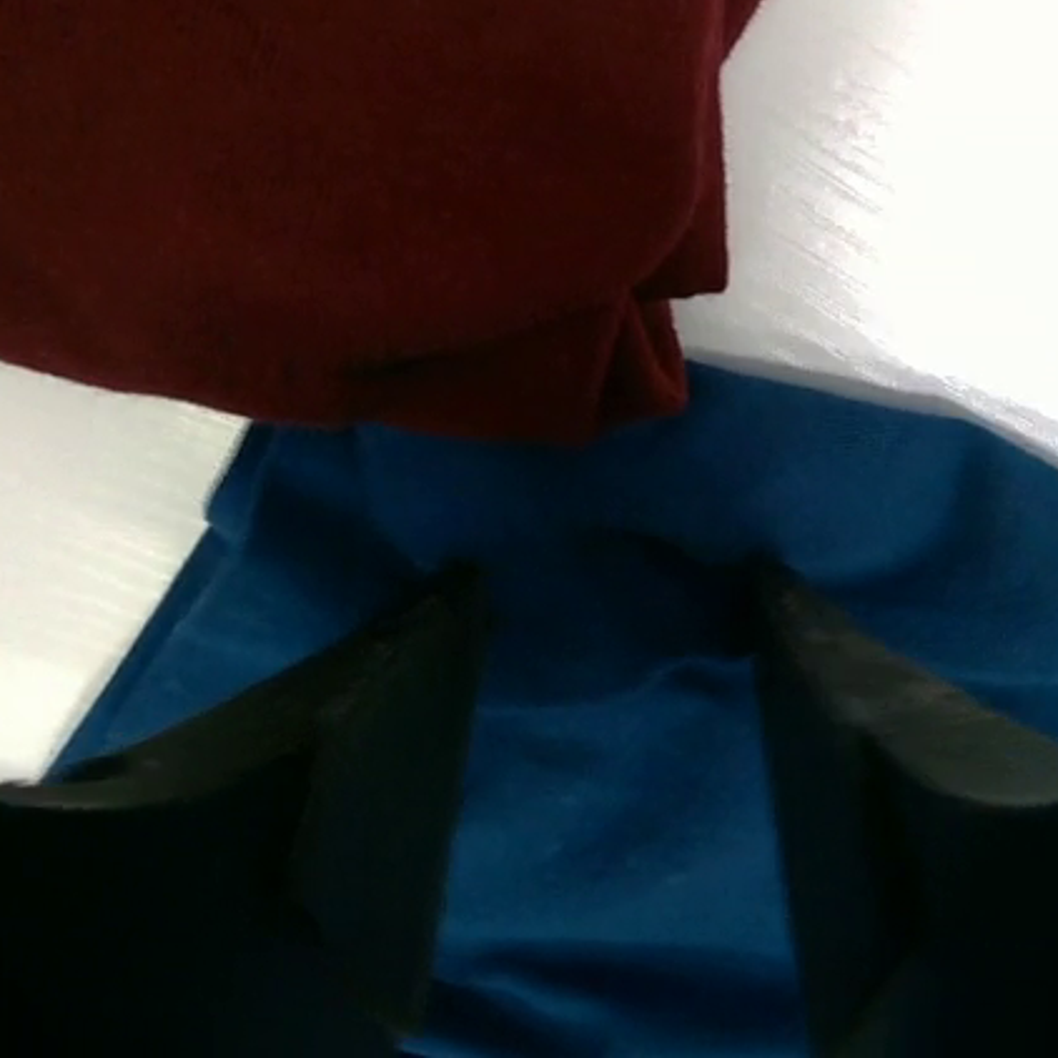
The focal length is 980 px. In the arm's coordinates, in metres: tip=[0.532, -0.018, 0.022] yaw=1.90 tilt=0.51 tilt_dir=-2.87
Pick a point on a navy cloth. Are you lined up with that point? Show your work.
Navy cloth: pixel (612, 921)
Where the gripper would land: (613, 577)
Gap right in the picture ≈ -0.002 m
Gap up in the picture ≈ -0.065 m
Picture right, in the arm's axes = (cos(yaw), sin(yaw)) = (cos(1.90), sin(1.90)) = (-0.323, 0.946)
Picture up, in the arm's axes = (-sin(yaw), cos(yaw)) = (-0.946, -0.323)
Move = gap right × picture right + gap up × picture up = -0.002 × (-0.323, 0.946) + (-0.065) × (-0.946, -0.323) = (0.062, 0.019) m
New position = tip + move = (0.532, -0.018) + (0.062, 0.019) = (0.594, 0.001) m
Distance to move = √(0.062² + 0.019²) = 0.065 m
Lined up (within 0.02 m)? 0.065 ≥ 0.02, so no
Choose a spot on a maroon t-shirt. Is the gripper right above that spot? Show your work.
Maroon t-shirt: pixel (269, 136)
Where the gripper would land: (613, 577)
Gap right in the picture ≈ -0.029 m
Gap up in the picture ≈ 0.067 m
Picture right, in the arm's axes = (cos(yaw), sin(yaw)) = (cos(1.90), sin(1.90)) = (-0.323, 0.946)
Picture up, in the arm's axes = (-sin(yaw), cos(yaw)) = (-0.946, -0.323)
Move = gap right × picture right + gap up × picture up = -0.029 × (-0.323, 0.946) + 0.067 × (-0.946, -0.323) = (-0.054, -0.049) m
New position = tip + move = (0.532, -0.018) + (-0.054, -0.049) = (0.478, -0.067) m
Distance to move = √((-0.054)² + (-0.049)²) = 0.073 m
Lined up (within 0.02 m)? 0.073 ≥ 0.02, so no
